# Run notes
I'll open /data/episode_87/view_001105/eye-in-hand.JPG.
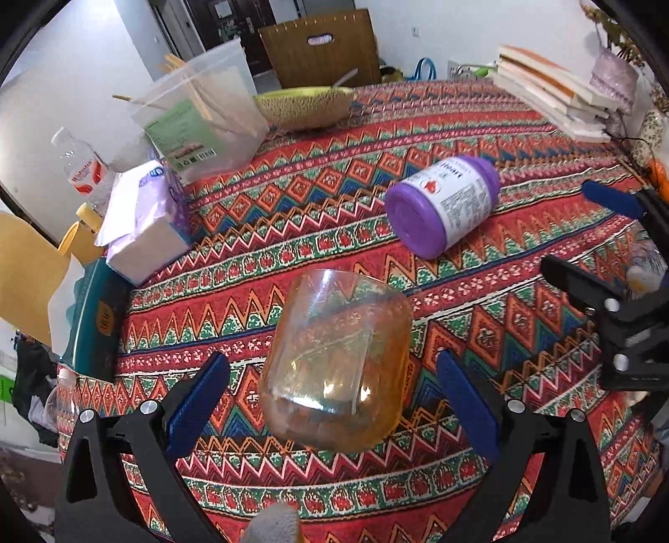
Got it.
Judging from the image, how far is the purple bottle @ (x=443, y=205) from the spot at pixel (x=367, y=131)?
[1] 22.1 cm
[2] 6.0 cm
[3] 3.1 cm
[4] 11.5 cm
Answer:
1
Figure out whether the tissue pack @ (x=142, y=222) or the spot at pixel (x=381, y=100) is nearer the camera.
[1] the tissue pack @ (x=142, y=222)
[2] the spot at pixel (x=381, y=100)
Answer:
1
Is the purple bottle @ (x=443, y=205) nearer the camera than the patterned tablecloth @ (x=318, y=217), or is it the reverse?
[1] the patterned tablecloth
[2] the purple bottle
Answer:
2
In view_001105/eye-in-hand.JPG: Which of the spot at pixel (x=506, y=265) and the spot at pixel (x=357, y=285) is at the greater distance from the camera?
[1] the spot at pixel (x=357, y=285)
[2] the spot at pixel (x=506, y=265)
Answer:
2
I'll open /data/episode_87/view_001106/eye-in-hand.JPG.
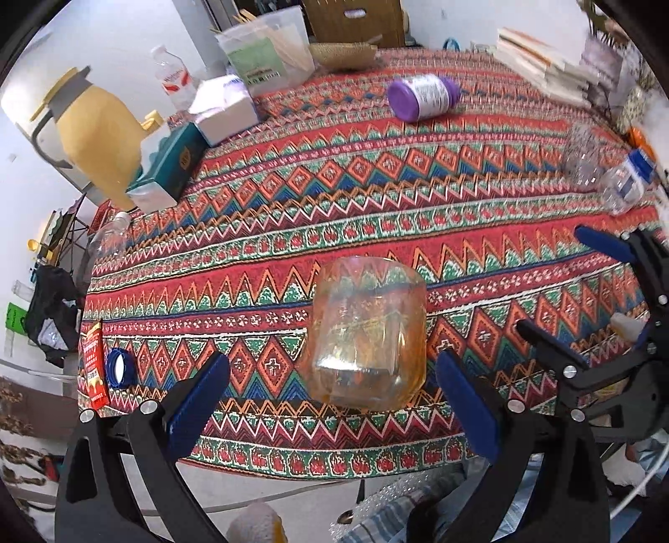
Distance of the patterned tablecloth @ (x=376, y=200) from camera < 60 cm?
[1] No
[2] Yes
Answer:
2
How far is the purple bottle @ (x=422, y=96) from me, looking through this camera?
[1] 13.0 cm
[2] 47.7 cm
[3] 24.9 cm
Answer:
3
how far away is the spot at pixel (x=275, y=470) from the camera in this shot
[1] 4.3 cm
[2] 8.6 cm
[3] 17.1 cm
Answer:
3
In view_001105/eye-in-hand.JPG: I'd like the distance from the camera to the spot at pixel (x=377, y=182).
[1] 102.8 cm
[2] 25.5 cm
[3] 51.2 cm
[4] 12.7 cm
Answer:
2
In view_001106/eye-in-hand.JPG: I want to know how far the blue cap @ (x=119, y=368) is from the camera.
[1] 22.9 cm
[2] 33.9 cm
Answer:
1
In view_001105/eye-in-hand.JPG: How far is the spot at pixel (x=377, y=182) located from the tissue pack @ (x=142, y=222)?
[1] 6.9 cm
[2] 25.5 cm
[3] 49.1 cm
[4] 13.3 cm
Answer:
2
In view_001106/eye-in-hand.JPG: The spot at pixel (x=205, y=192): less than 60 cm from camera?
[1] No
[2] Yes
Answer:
2
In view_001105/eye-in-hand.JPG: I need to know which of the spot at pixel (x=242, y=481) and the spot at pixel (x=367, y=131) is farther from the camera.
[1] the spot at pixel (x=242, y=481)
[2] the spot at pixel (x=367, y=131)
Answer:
2
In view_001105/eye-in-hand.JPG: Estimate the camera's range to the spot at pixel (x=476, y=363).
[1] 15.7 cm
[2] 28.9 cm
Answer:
1
